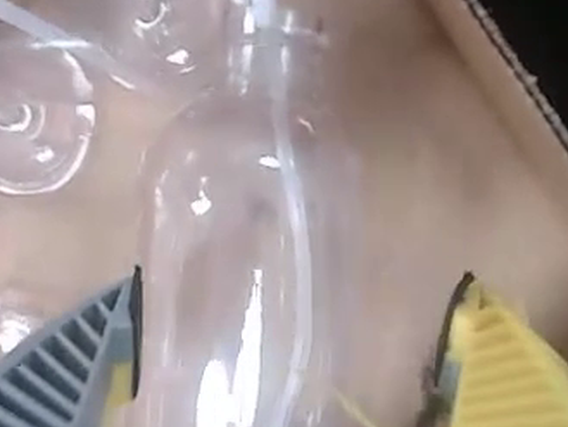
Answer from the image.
Question: Tell which is farther away: point [425, 11] or point [33, 275].
Answer: point [33, 275]

Question: Does point [477, 146] appear closer to the camera than point [33, 210] in this picture?
Answer: yes

Question: Okay, point [465, 344] versus point [465, 137]: which one's closer to the camera?
Answer: point [465, 344]

